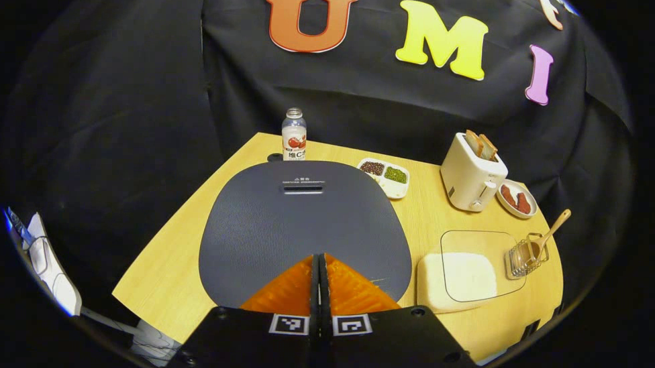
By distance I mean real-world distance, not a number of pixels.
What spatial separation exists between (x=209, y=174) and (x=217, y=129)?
245 millimetres

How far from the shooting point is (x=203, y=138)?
78.9 cm

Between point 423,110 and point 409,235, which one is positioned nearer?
point 409,235

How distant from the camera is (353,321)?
0.071 metres

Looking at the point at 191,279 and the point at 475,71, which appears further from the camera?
the point at 475,71

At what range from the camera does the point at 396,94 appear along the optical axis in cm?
61.9

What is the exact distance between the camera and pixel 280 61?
610 millimetres

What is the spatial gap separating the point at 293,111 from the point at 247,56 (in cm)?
40.5

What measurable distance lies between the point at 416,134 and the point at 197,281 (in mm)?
786

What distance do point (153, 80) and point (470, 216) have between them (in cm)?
107.7

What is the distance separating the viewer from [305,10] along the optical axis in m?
0.479

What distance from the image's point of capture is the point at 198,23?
1.493 ft

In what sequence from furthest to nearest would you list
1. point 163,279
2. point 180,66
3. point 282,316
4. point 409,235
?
point 180,66 > point 409,235 > point 163,279 > point 282,316

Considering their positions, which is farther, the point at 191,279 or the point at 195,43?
the point at 195,43

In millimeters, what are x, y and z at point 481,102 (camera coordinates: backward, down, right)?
(-575, -318, 566)

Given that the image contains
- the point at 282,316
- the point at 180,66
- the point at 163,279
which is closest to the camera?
the point at 282,316

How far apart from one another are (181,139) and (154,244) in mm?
543

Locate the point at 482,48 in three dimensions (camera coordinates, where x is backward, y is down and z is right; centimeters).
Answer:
(-44.2, -51.2, 54.7)

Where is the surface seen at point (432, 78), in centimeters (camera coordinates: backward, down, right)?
(-56.6, -39.0, 35.4)

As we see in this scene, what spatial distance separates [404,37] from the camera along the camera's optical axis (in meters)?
0.501

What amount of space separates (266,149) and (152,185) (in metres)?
0.510

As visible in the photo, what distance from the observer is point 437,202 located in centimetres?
51.0

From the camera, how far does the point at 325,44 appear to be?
0.560m
